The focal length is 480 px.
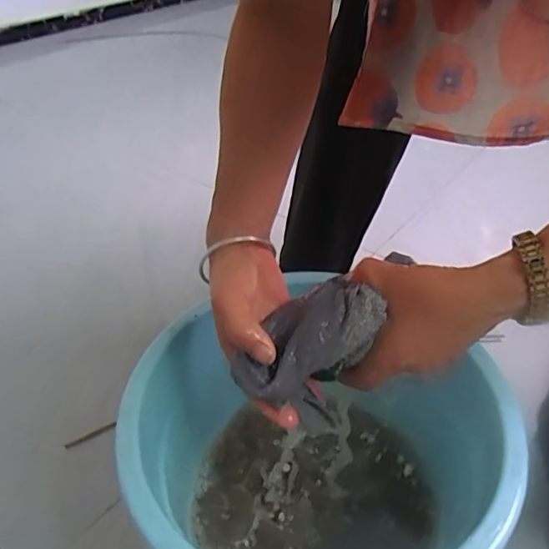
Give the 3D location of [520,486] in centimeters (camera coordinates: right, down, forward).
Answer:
(17.3, 14.9, 33.8)

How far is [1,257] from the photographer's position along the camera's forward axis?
84.61 inches

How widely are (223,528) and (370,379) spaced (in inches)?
10.22

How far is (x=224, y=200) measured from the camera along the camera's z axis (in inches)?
15.90

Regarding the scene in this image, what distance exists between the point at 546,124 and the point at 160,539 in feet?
1.57

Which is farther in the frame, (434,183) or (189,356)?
(434,183)

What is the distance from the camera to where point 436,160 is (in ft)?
3.94

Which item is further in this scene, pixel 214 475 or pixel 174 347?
pixel 214 475

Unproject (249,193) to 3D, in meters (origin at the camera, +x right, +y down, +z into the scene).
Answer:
(-0.021, -0.068, 0.405)

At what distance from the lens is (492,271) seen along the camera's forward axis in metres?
0.31

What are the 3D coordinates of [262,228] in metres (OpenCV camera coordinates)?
(-0.010, -0.039, 0.409)

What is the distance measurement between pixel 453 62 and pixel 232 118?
24.7 centimetres

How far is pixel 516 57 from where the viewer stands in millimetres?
477

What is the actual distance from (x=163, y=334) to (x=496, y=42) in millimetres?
438

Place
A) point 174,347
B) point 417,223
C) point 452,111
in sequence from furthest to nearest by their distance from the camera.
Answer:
point 417,223 > point 452,111 > point 174,347

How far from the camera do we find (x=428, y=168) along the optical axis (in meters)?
1.20

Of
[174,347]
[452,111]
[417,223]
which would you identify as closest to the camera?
[174,347]

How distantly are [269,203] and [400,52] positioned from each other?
22.2 cm

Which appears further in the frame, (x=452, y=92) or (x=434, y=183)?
(x=434, y=183)

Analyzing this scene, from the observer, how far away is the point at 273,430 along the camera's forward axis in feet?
1.86

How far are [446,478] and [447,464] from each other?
0.040ft

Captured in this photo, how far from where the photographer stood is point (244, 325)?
0.34 metres

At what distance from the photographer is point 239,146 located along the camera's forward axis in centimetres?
40.3
